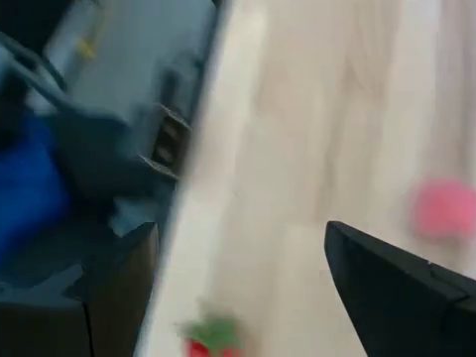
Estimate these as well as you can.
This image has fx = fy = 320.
Q1. How far do the arm's fingertips sit from the pink ball seen at (449, 203)? Reply in plain English.
A1. Distance from the fingertips to the pink ball seen at (449, 203): 0.116m.

